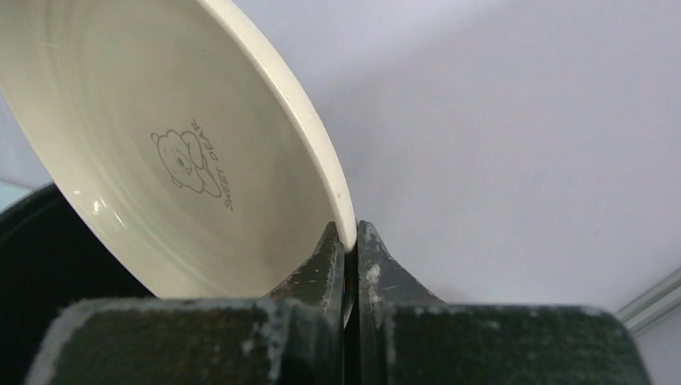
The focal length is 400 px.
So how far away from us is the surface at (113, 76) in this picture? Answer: I'd say 17.9 centimeters.
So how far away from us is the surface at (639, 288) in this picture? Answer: I'd say 55.5 centimeters.
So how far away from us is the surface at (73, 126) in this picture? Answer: I'd say 20.9 centimeters.
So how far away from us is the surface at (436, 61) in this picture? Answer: I'd say 37.1 centimeters.
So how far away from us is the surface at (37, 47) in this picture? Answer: I'd say 17.9 centimeters.
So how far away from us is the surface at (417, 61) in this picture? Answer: I'd say 37.4 centimeters.
